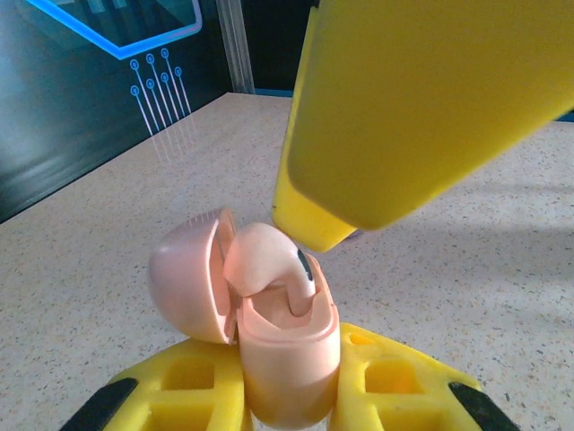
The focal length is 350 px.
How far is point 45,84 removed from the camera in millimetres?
492

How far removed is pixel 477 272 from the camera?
12.56 inches

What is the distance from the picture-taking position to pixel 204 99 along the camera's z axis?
0.766m

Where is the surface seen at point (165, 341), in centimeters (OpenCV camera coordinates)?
(-10.5, 10.9, 29.9)

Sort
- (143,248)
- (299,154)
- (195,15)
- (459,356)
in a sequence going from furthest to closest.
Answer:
(195,15) > (143,248) > (459,356) > (299,154)

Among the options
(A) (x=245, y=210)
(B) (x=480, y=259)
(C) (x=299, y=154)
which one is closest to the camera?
(C) (x=299, y=154)

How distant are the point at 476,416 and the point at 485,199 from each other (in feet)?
1.325

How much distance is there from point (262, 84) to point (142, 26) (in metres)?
0.303

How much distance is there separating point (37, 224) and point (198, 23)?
0.495m

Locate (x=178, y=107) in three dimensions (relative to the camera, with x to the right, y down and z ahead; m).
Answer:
(-0.221, -0.218, 0.707)

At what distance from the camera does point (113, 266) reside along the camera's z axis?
1.257 ft

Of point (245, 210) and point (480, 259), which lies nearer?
point (480, 259)

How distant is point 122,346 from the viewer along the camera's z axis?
0.300m

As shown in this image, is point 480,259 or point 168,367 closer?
point 168,367

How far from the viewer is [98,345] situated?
304mm

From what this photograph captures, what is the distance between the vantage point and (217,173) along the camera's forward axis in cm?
51.8

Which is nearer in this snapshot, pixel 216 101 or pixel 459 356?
pixel 459 356

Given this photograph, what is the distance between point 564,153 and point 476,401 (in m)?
0.536

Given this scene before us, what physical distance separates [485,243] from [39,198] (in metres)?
0.597

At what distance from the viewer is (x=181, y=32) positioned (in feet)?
2.214

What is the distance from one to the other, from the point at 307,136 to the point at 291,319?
0.140ft

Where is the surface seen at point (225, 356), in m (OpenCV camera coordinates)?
(-0.012, 0.028, 0.068)

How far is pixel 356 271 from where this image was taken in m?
0.337
